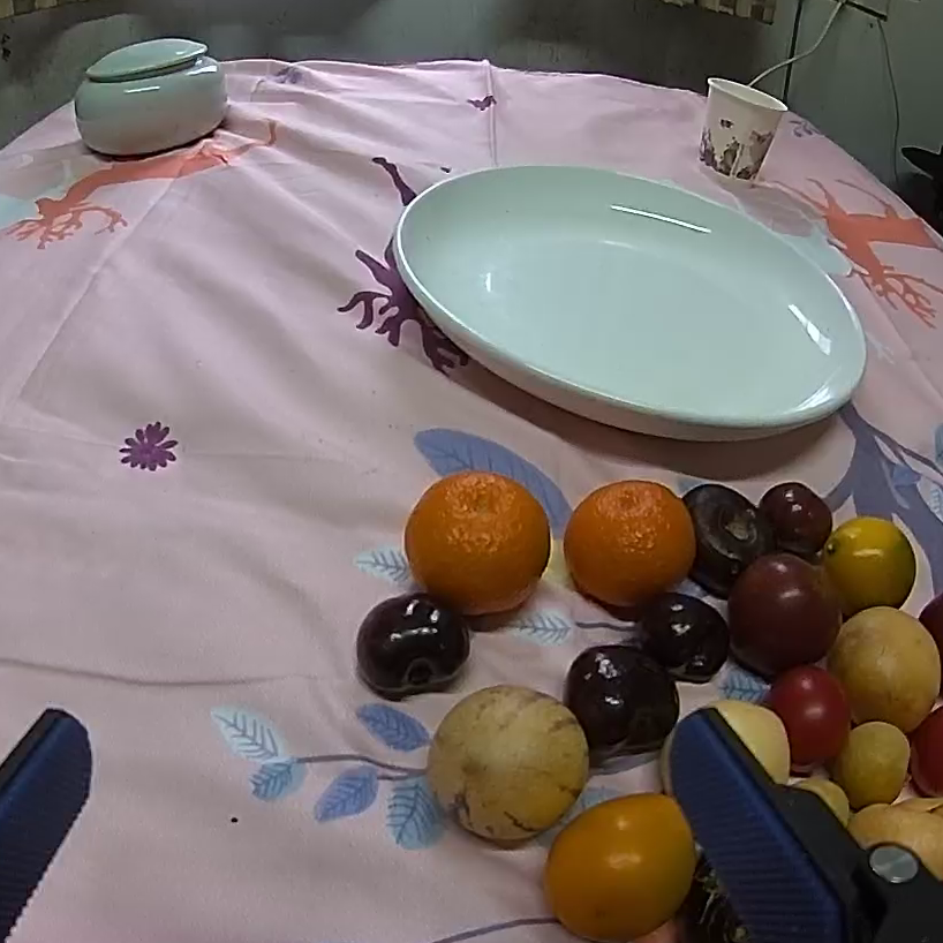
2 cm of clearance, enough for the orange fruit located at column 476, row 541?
No
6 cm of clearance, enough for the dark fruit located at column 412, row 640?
Yes
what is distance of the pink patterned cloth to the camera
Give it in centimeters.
28.6 cm
